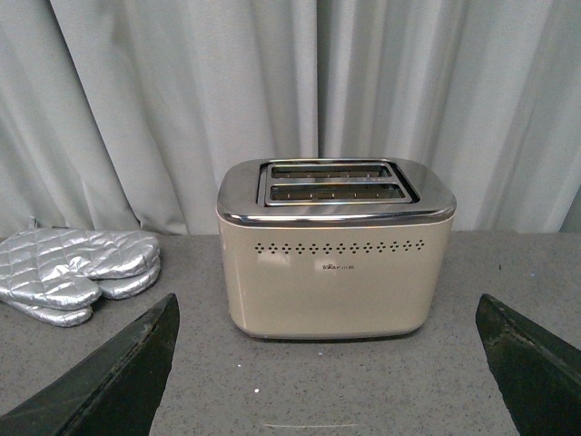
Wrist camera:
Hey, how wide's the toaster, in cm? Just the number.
23.1
